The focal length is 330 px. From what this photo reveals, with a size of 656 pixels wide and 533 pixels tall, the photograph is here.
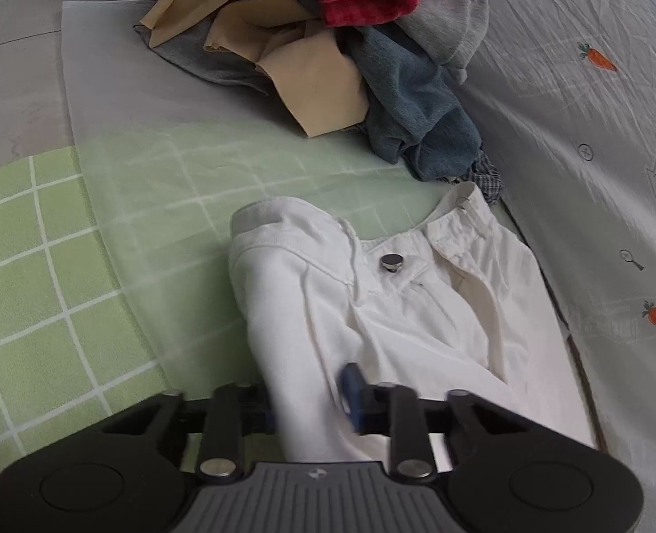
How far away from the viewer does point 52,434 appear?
0.287ft

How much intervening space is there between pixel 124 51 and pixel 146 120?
10.1 centimetres

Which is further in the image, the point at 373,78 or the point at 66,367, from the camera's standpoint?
the point at 373,78

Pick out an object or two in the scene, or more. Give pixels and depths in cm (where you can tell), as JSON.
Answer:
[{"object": "green checked sheet", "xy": [48, 253], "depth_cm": 11.9}, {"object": "white carrot-print cover", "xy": [585, 145]}]

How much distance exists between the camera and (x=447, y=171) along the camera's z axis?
37.2cm

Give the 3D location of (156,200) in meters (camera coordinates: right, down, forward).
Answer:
(-0.095, -0.038, 0.166)

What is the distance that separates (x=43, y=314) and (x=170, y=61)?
0.231 metres

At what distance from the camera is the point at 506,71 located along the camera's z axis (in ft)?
1.326

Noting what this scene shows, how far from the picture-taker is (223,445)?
0.064 metres

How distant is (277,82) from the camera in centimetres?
23.1

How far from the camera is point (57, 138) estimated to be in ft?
0.461

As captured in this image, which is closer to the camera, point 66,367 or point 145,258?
point 66,367

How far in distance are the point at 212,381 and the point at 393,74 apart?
267 mm

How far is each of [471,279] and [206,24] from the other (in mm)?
327

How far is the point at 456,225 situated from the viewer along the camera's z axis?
31.6cm

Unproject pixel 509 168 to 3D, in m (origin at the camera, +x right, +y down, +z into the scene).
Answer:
(0.312, -0.173, 0.495)

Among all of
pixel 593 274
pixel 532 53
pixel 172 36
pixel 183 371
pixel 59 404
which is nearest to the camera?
pixel 59 404

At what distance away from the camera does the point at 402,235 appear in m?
0.272
